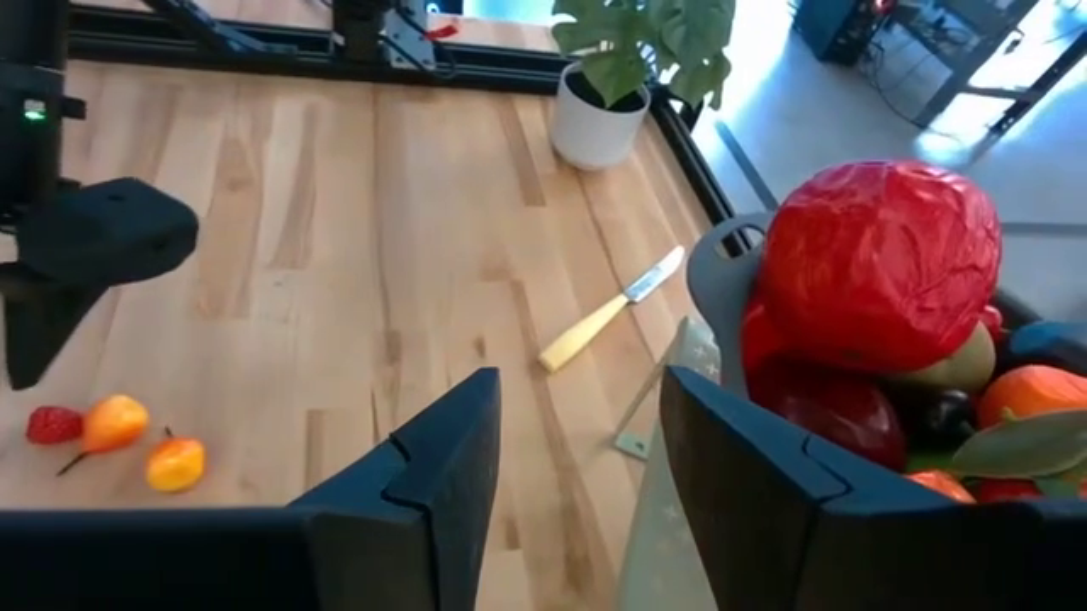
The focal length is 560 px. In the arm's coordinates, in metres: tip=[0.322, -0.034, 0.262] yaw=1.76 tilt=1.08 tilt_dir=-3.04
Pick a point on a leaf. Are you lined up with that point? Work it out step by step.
Leaf: pixel (1025, 447)
Where the gripper would land if lowered vertically: below the image
Offset right in the image ≈ 0.149 m
Offset up in the image ≈ 0.020 m
Image right, in the arm's axes = (cos(yaw), sin(yaw)) = (cos(1.76), sin(1.76)) = (-0.188, 0.982)
Image up, in the arm's axes = (-sin(yaw), cos(yaw)) = (-0.982, -0.188)
Move = offset right · image right + offset up · image up = 0.149 · (-0.188, 0.982) + 0.020 · (-0.982, -0.188) = (-0.048, 0.143) m
Goal = tip + move = (0.322, -0.034) + (-0.048, 0.143) = (0.274, 0.109) m
Distance to move = √((-0.048)² + 0.143²) = 0.151 m
Lined up (within 0.02 m)? 0.151 ≥ 0.02, so no
